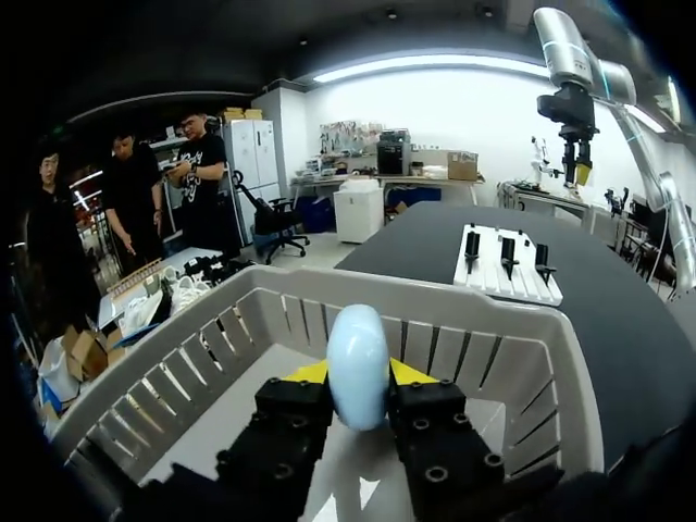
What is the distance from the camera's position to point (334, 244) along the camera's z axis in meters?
2.76

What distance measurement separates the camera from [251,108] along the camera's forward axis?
2.99 m

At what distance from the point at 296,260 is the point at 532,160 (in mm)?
3244

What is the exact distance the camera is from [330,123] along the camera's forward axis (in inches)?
127.83

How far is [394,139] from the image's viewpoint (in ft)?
8.65

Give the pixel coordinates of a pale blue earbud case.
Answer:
(359,363)

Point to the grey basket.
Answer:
(436, 314)

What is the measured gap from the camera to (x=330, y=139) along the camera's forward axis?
3.37 metres

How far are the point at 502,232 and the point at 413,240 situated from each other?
223 mm

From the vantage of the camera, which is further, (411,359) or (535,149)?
(535,149)

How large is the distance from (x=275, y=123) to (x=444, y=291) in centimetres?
403.8

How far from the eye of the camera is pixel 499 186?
99.20 inches

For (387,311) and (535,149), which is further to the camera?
(535,149)

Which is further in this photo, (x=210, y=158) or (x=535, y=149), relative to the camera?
(x=535, y=149)

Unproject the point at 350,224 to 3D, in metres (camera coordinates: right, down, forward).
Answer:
(-0.150, -0.558, 2.547)

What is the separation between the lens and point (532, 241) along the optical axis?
0.42 metres

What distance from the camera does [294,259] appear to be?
2.44 metres

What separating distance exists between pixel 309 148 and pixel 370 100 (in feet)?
4.57

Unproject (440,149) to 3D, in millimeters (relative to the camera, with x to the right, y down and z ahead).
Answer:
(1074, -1741, 2745)
